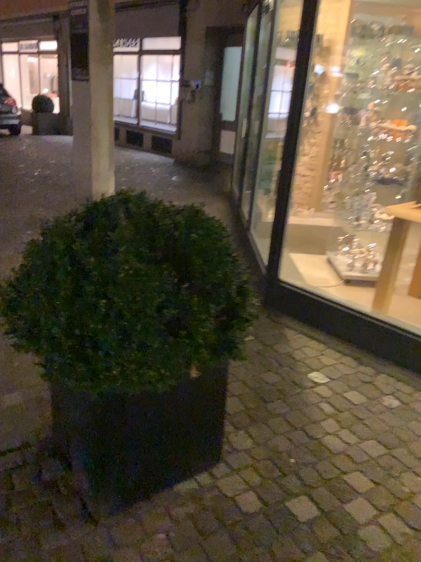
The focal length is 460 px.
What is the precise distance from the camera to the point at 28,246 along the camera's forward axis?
147 centimetres

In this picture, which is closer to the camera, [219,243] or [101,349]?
[101,349]

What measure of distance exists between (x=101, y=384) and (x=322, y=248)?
3.58 metres

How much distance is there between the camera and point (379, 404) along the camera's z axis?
224 centimetres

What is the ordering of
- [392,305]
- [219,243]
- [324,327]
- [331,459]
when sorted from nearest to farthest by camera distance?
1. [219,243]
2. [331,459]
3. [324,327]
4. [392,305]

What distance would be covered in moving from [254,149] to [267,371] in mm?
2257

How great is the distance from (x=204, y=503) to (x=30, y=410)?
89cm

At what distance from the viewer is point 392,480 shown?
179 centimetres

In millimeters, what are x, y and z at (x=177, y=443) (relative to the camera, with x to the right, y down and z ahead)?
(-115, 605, 1670)

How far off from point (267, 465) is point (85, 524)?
2.31ft

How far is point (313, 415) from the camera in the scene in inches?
84.1

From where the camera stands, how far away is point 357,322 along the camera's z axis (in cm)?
272

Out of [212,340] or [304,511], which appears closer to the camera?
[212,340]

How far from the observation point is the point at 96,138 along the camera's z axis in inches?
174

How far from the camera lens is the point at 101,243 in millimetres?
1417

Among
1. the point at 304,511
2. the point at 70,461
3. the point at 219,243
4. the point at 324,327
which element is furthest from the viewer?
the point at 324,327

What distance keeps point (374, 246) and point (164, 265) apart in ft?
9.97

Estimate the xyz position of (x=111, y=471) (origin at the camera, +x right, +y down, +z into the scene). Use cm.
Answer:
(-32, 65, 154)

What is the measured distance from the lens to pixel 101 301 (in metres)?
1.25

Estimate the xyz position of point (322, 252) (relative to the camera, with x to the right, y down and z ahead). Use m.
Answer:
(1.08, -0.21, 4.46)

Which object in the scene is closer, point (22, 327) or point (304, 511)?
point (22, 327)

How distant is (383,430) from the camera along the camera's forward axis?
2.06m

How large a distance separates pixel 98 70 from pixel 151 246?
3.40m
